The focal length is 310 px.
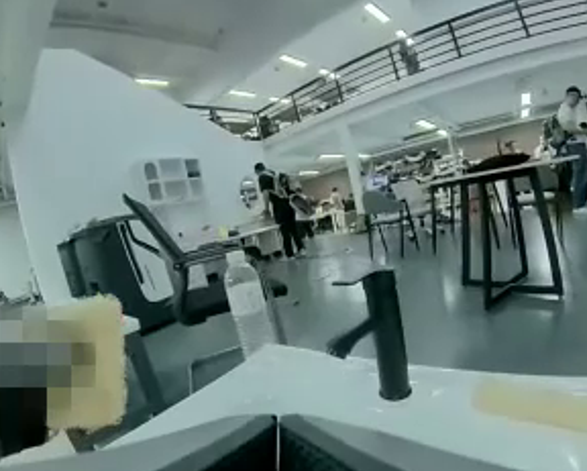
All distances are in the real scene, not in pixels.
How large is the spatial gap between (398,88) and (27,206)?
6.224 metres

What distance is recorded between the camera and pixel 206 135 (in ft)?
16.471

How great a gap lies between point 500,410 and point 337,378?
0.241m

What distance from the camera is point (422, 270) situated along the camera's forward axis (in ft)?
8.848

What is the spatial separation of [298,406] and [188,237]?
13.756ft

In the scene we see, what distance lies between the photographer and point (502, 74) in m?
4.556

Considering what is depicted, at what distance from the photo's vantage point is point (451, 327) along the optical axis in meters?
1.527

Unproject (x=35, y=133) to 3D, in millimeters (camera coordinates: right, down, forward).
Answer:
(-2630, -1114, 2525)

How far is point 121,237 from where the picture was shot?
2468 millimetres

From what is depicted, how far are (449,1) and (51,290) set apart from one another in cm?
777.8

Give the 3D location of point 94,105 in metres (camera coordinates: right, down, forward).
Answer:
(-2.425, -1.664, 3.260)

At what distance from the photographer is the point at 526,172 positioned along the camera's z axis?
143.9cm

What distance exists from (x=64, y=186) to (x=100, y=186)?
1.563ft

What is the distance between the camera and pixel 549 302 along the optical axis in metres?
1.436

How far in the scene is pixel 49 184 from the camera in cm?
261.5

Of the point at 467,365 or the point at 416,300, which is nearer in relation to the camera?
the point at 467,365

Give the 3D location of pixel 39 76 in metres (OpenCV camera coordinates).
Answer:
(-2.769, -1.838, 2.614)

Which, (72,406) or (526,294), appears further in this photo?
(526,294)

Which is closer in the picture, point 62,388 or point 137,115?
point 62,388

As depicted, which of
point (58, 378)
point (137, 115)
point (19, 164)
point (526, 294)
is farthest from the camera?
point (137, 115)

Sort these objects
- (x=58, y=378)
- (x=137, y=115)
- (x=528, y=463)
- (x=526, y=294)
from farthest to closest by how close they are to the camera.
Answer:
(x=137, y=115), (x=526, y=294), (x=528, y=463), (x=58, y=378)

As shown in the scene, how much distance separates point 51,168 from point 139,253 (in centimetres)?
141.9

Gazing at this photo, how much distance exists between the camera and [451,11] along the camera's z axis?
4.997 m
